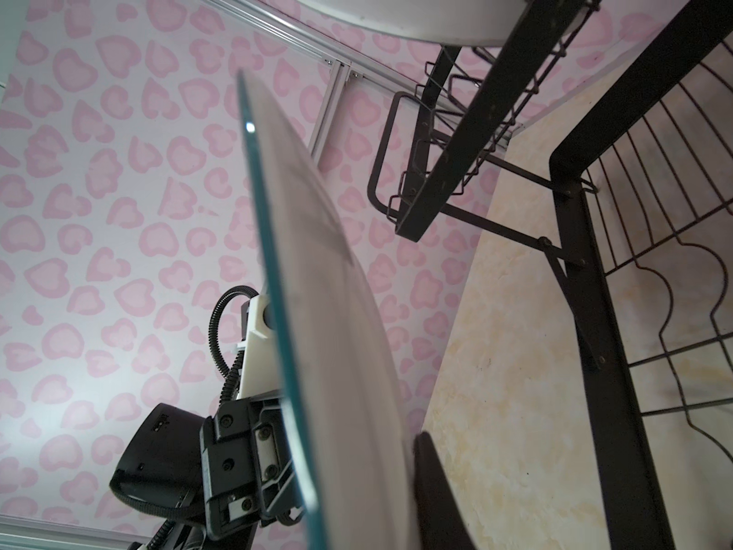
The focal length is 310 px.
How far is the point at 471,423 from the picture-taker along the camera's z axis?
480mm

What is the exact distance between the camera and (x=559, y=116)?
1.641ft

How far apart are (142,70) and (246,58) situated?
7.71 inches

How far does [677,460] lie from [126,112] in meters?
0.93

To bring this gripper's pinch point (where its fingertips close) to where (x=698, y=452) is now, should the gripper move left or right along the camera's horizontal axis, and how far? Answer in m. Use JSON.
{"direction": "right", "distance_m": 0.233}

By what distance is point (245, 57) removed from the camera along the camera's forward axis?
658mm

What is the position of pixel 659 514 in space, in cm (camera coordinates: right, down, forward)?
(20.0, 15.3, 19.3)

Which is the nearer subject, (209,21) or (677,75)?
(677,75)

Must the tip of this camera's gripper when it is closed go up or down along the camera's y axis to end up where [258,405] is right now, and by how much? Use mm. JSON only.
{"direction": "down", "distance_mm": 33}

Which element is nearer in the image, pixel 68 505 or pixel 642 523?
pixel 642 523

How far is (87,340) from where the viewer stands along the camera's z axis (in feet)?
2.16

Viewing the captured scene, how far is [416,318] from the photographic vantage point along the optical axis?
0.73m

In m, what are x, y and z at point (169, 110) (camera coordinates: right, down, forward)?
(-0.390, -0.306, 0.650)

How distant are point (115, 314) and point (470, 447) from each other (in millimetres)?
715

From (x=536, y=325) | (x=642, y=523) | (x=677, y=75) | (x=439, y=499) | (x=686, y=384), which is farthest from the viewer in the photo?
(x=536, y=325)

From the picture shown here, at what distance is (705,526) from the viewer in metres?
0.19

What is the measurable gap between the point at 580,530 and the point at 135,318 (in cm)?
78.8

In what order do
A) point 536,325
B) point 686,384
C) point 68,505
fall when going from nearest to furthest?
1. point 686,384
2. point 536,325
3. point 68,505

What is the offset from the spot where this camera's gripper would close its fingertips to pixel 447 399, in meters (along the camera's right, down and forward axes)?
(0.150, 0.172, 0.484)

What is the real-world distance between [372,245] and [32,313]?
26.48 inches

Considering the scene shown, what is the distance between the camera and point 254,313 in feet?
0.78

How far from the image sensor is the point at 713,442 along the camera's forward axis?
0.639 feet

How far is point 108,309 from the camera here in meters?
0.66

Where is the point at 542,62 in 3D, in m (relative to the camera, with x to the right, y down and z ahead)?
(0.074, -0.082, 0.122)

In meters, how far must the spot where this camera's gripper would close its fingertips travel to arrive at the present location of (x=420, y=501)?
0.03

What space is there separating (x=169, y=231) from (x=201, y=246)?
6.5cm

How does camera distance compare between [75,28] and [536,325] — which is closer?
[536,325]
